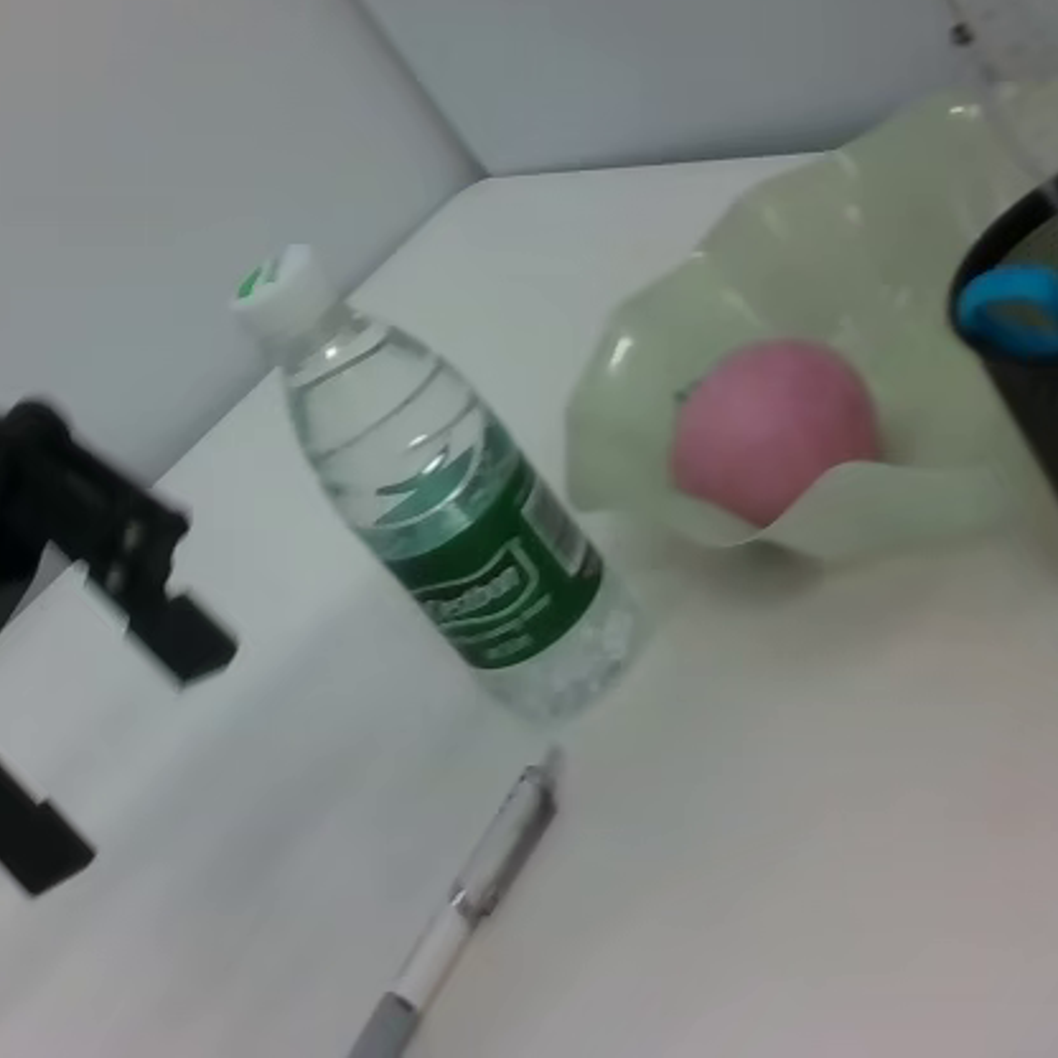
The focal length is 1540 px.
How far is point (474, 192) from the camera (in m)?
0.99
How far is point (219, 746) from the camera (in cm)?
65.0
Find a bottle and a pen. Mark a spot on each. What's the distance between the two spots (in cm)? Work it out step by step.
Bottle: at (451, 509), depth ≈ 47.9 cm
Pen: at (469, 909), depth ≈ 46.2 cm
Offset across the image ≈ 11.9 cm
Depth offset = 47.9 − 46.2 = 1.7 cm
Total distance = √(offset across the image² + depth offset²) = √(11.9² + 1.7²) = 12.0 cm
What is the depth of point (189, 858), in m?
0.60
